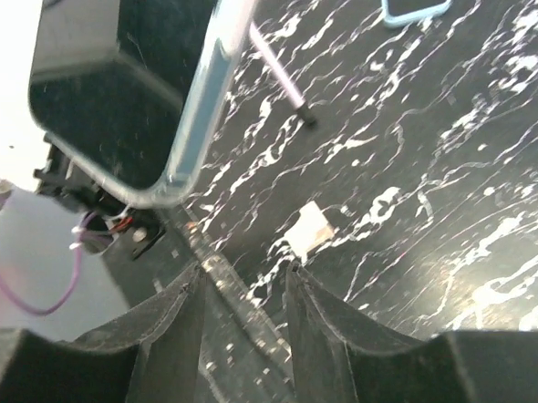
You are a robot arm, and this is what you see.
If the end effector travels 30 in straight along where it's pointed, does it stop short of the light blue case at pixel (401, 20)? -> No.
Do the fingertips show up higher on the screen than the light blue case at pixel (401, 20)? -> No.
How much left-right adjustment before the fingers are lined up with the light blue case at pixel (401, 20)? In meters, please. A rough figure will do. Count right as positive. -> 0.19
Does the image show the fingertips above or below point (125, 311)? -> Above.
